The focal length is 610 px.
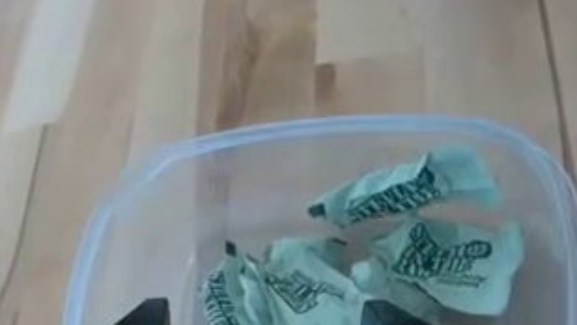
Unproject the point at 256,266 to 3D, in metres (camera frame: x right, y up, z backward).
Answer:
(-0.010, -0.033, -0.190)

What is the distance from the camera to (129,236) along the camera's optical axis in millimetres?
247

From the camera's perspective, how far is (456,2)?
0.829ft

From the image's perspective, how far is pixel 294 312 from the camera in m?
0.164

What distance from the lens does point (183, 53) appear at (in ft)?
0.954

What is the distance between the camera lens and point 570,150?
20.7 centimetres

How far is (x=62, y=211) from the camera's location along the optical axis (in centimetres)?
26.7

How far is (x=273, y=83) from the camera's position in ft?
0.865

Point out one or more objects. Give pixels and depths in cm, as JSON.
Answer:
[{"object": "container", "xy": [152, 198], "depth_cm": 25.3}]

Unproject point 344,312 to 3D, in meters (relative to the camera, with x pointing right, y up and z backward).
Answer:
(0.015, -0.042, -0.169)

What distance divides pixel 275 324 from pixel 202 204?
0.091 m

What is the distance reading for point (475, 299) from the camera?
0.173 metres

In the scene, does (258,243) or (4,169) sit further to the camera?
(4,169)

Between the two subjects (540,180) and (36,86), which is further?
(36,86)

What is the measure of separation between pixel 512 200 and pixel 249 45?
13.4 centimetres

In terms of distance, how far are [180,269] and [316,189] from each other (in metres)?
0.061

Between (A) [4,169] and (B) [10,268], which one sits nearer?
(B) [10,268]

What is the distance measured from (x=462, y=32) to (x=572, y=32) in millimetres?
37
